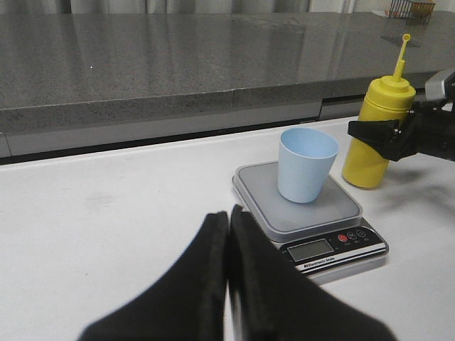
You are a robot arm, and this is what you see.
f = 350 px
- what depth is the bottle at
- About 472 mm
- The cup length?
- About 100 mm
- How wide does the cup measure?
- About 65 mm
- Tell me the distance from the viewpoint to the cup.
- About 481 mm
